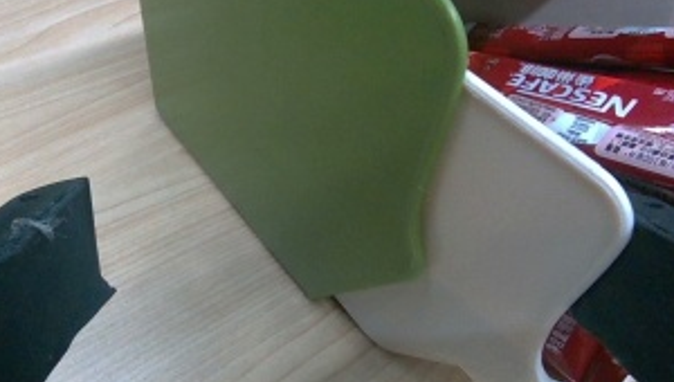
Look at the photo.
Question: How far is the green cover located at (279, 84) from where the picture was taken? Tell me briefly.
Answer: Close to 13.2 centimetres.

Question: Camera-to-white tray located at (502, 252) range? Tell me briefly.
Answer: Close to 9.0 centimetres.

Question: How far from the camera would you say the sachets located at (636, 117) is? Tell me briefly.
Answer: Maybe 12.1 centimetres.

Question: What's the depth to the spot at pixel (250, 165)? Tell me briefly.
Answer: It's 16.9 centimetres away.

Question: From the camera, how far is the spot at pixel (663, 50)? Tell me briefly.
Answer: About 14.0 centimetres from the camera.

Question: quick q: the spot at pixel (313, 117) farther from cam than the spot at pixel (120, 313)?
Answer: no

